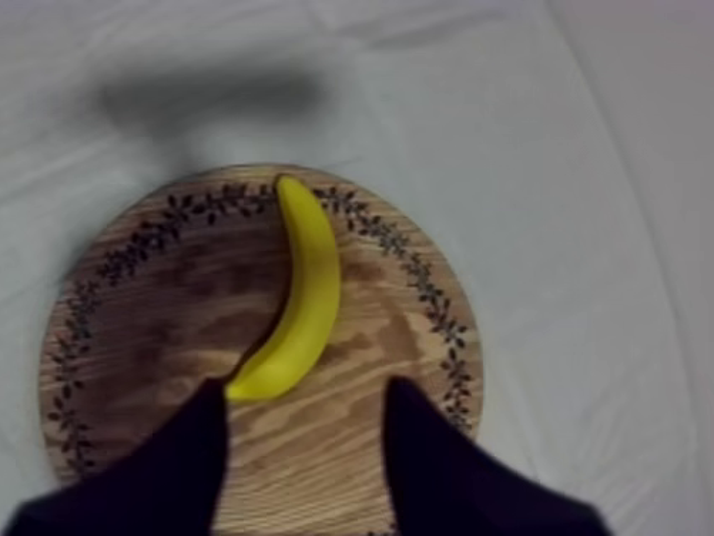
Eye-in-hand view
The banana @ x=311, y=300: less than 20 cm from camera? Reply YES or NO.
NO

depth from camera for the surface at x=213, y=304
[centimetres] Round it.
About 35 cm

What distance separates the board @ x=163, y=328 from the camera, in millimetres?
About 338 mm

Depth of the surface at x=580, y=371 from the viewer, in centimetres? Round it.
About 44 cm

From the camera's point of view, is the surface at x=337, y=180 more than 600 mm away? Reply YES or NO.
NO

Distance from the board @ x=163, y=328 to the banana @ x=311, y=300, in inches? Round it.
About 4 in

